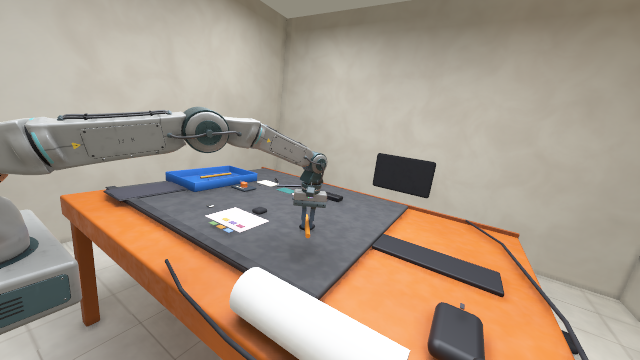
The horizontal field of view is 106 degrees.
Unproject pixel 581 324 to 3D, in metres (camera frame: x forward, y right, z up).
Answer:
(1.751, 1.888, -1.043)

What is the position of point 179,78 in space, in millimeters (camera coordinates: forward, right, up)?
(2453, -1421, 1027)

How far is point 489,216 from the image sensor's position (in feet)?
8.281

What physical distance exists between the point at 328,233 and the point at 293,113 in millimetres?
2960

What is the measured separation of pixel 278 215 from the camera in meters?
1.139

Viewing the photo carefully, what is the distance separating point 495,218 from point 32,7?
4.110 metres

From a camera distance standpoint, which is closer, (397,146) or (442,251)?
(442,251)

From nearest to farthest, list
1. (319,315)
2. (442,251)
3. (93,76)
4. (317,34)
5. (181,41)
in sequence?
(319,315) → (442,251) → (93,76) → (181,41) → (317,34)

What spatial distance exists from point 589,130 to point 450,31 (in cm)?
152.0

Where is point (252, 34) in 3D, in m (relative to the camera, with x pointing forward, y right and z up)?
(3.065, -0.853, 1.839)

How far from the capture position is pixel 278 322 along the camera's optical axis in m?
0.477

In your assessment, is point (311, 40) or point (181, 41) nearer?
point (181, 41)

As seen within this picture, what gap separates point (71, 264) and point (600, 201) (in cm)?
329.9

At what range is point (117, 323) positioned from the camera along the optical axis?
132.7 centimetres

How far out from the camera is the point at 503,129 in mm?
2369

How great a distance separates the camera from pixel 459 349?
50.5 centimetres

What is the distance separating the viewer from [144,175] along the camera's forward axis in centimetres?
237.6

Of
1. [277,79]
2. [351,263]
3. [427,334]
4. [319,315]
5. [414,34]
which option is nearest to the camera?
[319,315]

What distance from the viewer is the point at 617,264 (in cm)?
208.1

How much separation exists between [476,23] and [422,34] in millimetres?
494

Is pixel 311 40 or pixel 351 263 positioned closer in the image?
pixel 351 263

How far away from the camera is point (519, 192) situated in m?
2.368

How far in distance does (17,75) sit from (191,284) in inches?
84.31
